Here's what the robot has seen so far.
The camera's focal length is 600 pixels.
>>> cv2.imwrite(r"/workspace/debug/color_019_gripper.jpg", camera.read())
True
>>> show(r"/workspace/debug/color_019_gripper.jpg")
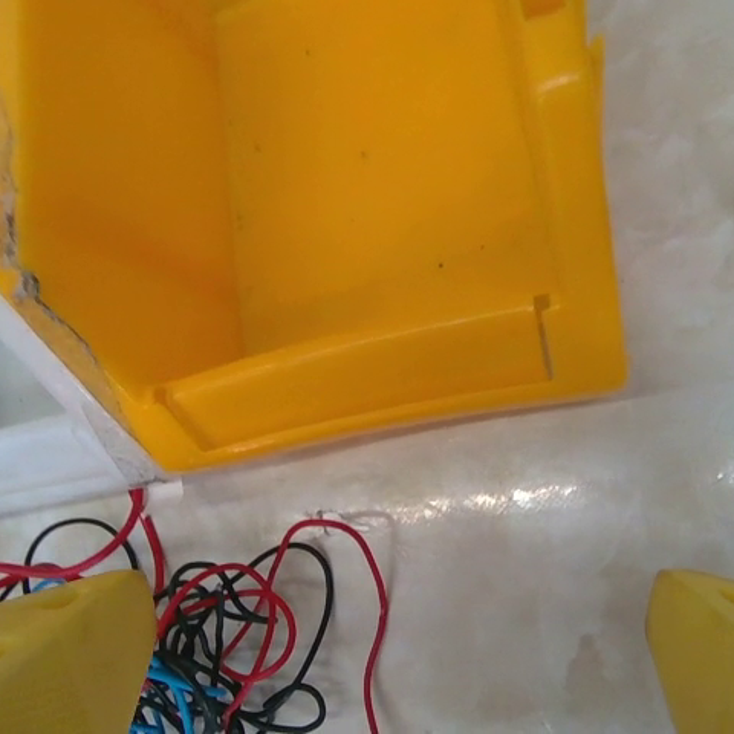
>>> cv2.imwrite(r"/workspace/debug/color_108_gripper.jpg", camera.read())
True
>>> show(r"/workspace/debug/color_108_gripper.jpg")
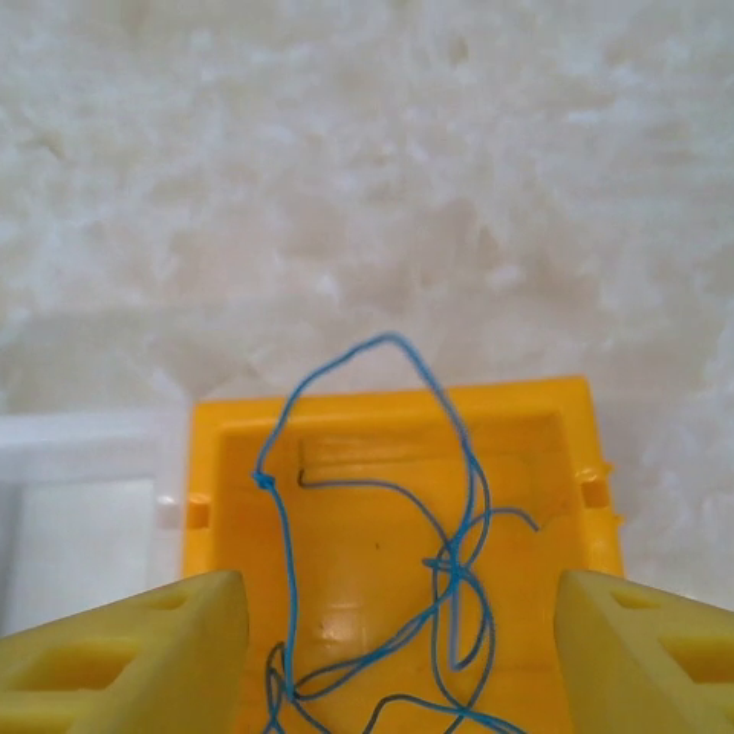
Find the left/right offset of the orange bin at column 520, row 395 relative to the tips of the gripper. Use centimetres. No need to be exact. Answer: 4cm to the right
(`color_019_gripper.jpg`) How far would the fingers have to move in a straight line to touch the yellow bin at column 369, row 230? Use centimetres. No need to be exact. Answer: 12cm
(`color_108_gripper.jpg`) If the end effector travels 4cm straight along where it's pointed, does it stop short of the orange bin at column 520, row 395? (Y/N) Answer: Y
